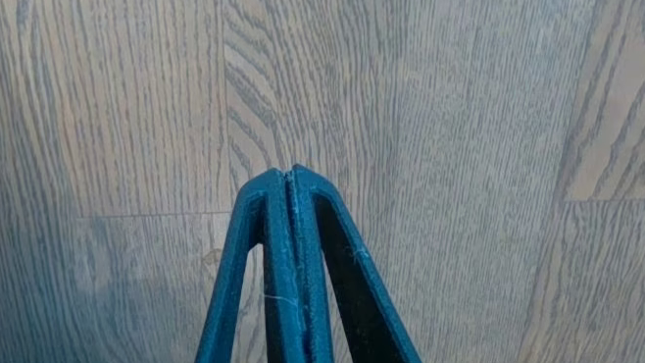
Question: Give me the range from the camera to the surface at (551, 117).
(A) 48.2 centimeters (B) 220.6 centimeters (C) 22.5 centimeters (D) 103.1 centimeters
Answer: A

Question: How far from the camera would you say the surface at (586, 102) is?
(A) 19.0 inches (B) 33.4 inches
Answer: A

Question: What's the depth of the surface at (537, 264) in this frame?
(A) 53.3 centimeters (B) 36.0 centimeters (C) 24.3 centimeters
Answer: A

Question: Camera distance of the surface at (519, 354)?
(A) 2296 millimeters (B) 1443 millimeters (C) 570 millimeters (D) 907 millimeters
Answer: C

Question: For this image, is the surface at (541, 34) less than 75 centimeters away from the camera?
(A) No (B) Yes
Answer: B

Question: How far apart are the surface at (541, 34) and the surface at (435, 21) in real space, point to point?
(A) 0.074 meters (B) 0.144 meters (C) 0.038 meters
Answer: A

